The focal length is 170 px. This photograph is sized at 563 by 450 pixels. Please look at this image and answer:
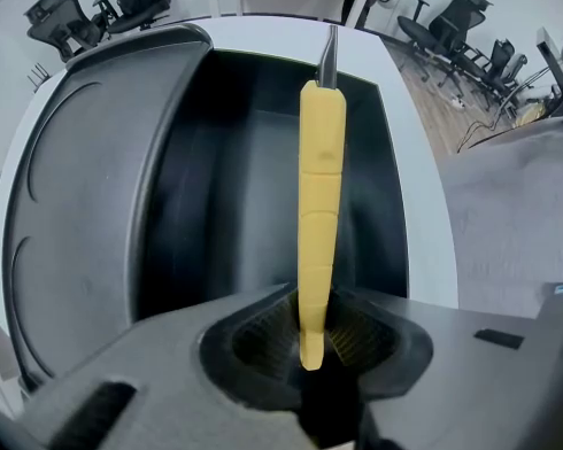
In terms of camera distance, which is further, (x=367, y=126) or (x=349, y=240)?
(x=349, y=240)

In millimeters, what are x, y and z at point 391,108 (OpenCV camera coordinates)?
(136, -147, 162)

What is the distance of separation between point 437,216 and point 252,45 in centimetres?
32.9

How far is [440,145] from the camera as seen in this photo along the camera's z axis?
1041 mm

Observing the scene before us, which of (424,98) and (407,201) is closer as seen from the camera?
(407,201)

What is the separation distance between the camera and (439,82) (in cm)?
117.5

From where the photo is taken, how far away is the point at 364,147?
11.3cm

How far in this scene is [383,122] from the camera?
90mm

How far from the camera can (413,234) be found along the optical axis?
0.14 m

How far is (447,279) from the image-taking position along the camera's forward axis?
13.9 cm

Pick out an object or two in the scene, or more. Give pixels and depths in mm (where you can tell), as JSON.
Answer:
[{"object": "yellow utility knife", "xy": [319, 200]}, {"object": "box lid", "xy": [76, 195]}, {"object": "open black box", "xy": [217, 204], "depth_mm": 125}]

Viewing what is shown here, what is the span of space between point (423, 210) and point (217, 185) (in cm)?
19.9

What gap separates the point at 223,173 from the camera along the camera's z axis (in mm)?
128

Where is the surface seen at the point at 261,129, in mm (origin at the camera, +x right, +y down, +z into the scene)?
(-19, -80, 133)

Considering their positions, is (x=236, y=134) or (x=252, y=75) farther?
(x=236, y=134)

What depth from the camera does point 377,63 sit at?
17.4 cm

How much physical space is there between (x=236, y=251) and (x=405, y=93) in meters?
0.30

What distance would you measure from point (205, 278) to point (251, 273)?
0.03m
